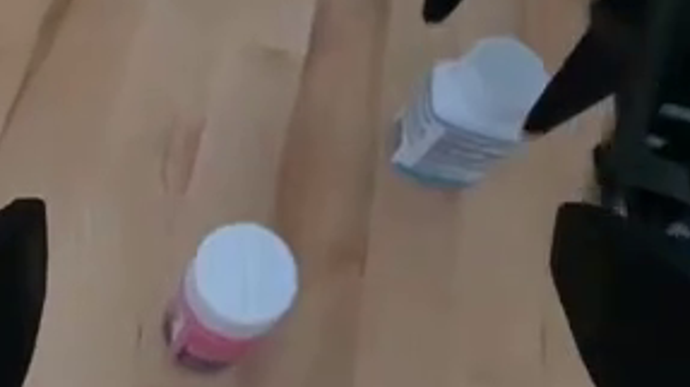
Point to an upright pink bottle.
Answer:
(234,299)

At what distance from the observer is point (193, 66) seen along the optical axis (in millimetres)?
402

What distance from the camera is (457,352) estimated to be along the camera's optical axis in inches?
15.27

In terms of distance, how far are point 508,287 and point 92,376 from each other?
210 mm

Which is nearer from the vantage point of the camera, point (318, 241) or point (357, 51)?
point (318, 241)

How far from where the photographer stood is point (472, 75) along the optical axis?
0.366m

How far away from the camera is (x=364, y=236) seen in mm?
396

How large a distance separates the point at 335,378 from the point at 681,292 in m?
0.283

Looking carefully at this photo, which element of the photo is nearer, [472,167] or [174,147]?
[174,147]

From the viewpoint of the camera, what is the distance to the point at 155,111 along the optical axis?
0.383 m

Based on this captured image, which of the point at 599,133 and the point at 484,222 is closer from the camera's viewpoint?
the point at 484,222

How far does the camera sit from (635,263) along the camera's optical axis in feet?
0.312

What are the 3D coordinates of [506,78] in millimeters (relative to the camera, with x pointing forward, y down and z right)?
(366, -54, 73)

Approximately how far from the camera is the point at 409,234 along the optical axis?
1.333ft

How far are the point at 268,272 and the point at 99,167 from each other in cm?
12.3

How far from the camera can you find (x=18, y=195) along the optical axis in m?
0.339

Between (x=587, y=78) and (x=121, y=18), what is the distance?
0.237 m

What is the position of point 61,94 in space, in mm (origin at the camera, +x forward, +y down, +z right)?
(367, -48, -140)
